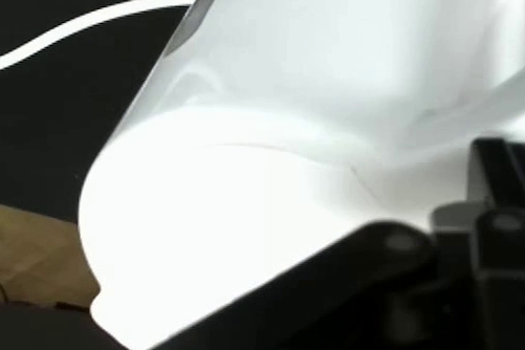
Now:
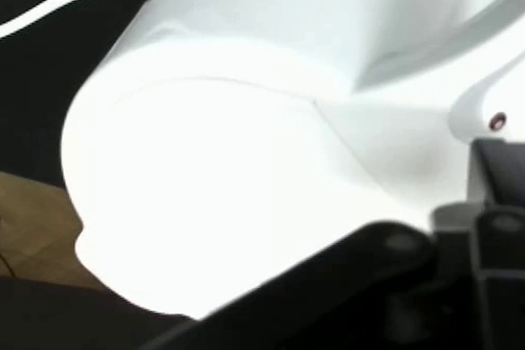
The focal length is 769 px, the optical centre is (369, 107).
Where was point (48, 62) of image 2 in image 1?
[48, 94]
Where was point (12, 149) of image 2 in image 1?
[10, 182]
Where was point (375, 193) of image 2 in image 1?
hidden
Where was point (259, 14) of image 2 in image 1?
[289, 73]
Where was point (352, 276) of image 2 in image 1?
on the gripper
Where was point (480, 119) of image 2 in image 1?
out of view
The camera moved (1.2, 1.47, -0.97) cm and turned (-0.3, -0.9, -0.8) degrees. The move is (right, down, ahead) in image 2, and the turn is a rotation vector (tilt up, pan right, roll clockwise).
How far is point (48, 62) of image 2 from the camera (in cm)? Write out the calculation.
Same point in image 1: (48, 94)
Lens distortion: small
Without the rotation = (48, 94) rotated by (0.3, 0.9, 0.8) degrees = (62, 86)
Shift in y = 86 - 62 = 24 px
Pixels from centre = 86 - 107 = -21 px
Depth = (focal length * move down - pixels from centre * move ahead) / shift = (769 * 1.47 - (-21) * (-0.97)) / 24 = (1130.43 - 20.37) / 24 = 1110.06 / 24 = 46.3 cm
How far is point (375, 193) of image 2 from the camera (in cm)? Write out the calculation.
Same point in image 1: hidden, so can't triangulate
Depth by eye: about 19.8 cm
